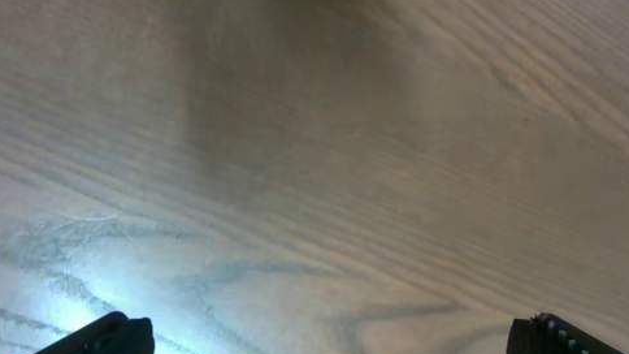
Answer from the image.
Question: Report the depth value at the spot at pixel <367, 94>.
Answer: 30.5 cm.

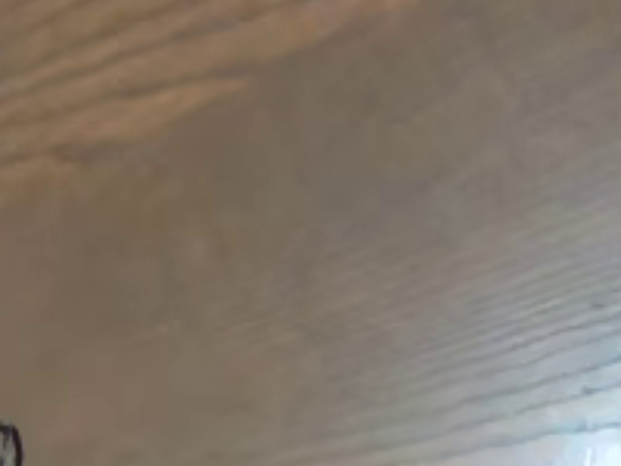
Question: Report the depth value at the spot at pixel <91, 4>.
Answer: 43.1 cm.

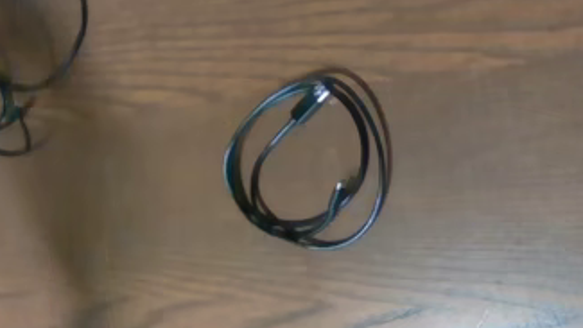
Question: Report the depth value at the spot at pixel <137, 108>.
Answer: 60.2 cm.

